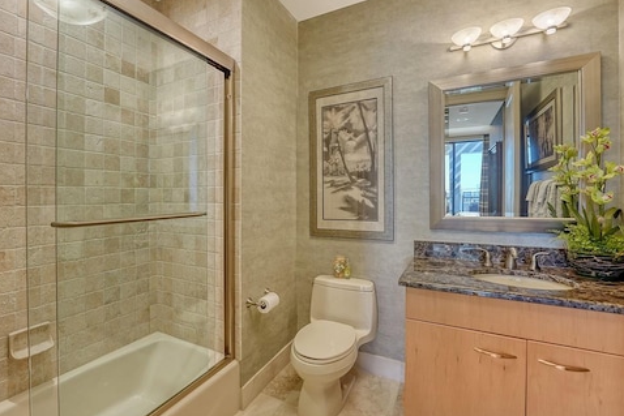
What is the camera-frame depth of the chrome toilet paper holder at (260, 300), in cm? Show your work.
Edges: (245, 305), (271, 291)
Physical size across the line of sight ≈ 17.8 cm
Apparent size = √((271 − 245)² + (305 − 291)²) = 30 px
Focal length ≈ 290 px
Distance = focal length × physical size / apparent size = 290 × 17.8 / 30 = 172.1 cm
